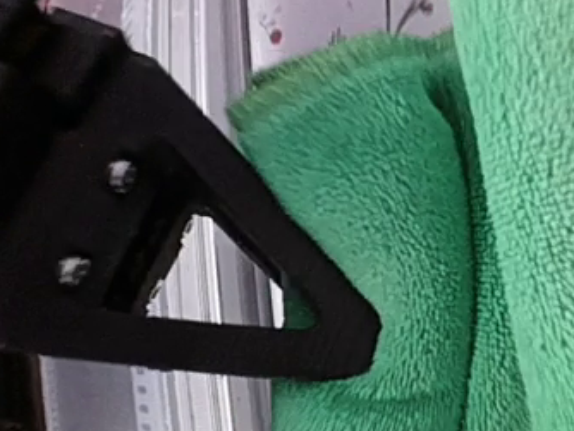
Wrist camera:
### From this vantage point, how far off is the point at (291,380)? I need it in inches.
4.5in.

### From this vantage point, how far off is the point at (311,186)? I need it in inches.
4.4in.

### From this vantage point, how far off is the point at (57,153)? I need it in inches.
4.3in.

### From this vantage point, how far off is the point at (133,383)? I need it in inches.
13.2in.

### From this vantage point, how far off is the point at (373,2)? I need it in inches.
6.4in.

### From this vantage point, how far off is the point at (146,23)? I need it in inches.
13.2in.

